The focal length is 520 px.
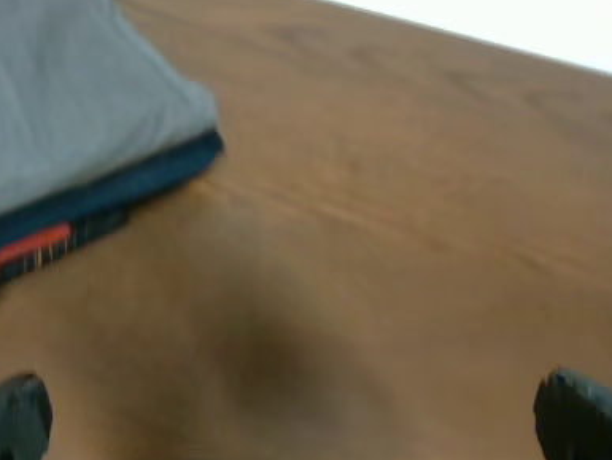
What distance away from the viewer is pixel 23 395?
0.086 meters

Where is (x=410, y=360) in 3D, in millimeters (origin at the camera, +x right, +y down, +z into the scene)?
(70, 87, 349)

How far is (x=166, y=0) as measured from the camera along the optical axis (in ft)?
1.776

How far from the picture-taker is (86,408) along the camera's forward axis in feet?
0.938

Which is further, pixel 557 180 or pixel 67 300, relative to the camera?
pixel 557 180

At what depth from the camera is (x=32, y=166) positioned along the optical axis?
0.796 ft

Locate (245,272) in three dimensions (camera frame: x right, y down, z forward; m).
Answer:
(-0.042, 0.030, 0.361)

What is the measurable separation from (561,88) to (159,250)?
504 millimetres

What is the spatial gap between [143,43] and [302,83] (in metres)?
0.200

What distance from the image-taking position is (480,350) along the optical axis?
1.199ft

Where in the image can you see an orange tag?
[29, 249]

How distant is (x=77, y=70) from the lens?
28.3 cm

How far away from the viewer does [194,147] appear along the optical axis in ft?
1.210

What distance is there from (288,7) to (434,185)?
0.284 metres

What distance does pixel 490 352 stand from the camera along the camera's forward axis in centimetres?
36.6

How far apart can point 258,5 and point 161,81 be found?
304mm

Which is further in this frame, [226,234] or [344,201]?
[344,201]
